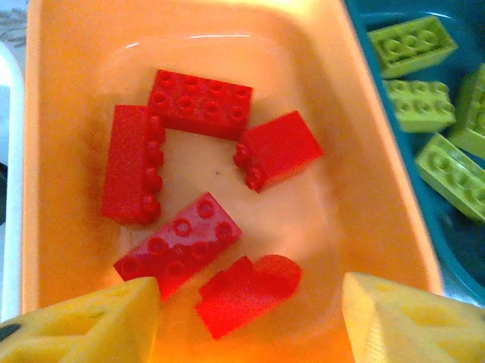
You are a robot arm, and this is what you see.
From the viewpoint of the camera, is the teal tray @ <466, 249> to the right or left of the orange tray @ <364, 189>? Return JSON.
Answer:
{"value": "right"}
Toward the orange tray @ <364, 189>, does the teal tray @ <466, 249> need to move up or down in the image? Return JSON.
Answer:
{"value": "up"}
